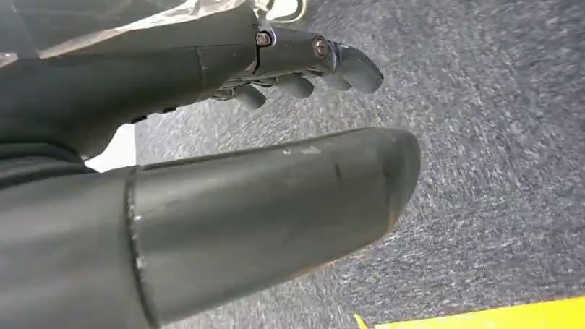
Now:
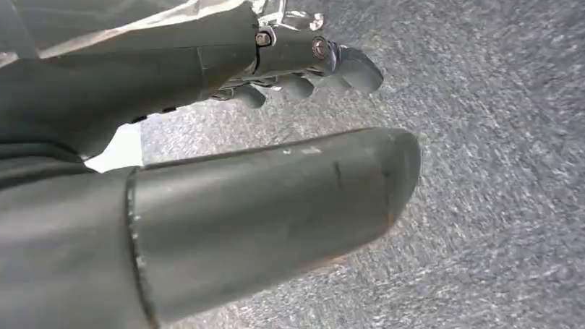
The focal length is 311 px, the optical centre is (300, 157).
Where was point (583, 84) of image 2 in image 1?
[567, 68]
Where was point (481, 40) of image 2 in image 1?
[479, 15]
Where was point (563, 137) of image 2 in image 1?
[540, 118]
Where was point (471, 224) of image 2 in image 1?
[442, 195]
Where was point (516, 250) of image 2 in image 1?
[480, 222]
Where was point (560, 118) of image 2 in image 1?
[539, 101]
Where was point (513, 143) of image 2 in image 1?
[493, 121]
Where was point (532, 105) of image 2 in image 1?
[516, 86]
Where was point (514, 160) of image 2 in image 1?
[491, 137]
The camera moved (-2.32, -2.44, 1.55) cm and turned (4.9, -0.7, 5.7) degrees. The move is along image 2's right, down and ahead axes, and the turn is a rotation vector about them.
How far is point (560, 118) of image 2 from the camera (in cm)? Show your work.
Match in image 1: (539, 101)
Lens distortion: small
Corrected for the turn = (539, 101) rotated by (-4.9, 0.7, -5.7) degrees = (536, 104)
Disparity in x = 536 - 560 = -24 px
Pixels from centre = 536 - 300 = 236 px
Depth = (focal length × move right - pixels from centre × move ahead) / disparity = (311 × (-2.32) - 236 × 1.55) / (-24) = (-721.52 - 365.8) / (-24) = -1087.32 / (-24) = 45.3 cm
